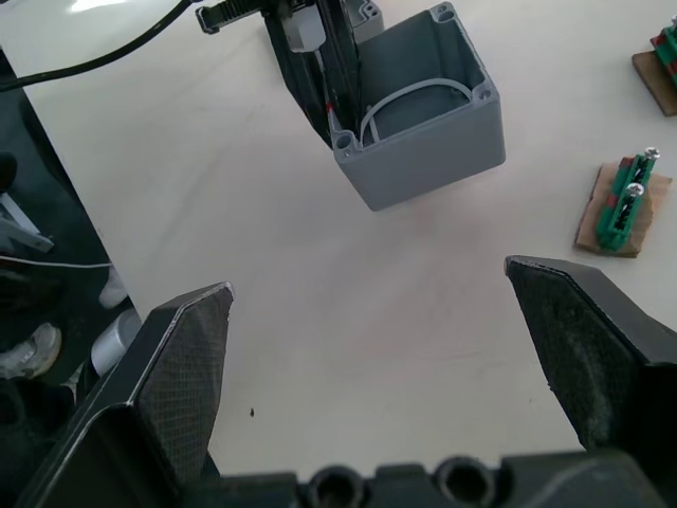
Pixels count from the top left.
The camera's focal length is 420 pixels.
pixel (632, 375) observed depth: 6.1 cm.
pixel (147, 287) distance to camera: 25.1 cm.
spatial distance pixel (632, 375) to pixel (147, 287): 24.8 cm.
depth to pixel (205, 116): 29.9 cm.
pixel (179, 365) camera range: 7.3 cm.
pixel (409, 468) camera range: 5.5 cm.
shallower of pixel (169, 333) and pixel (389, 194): Pixel (169, 333).
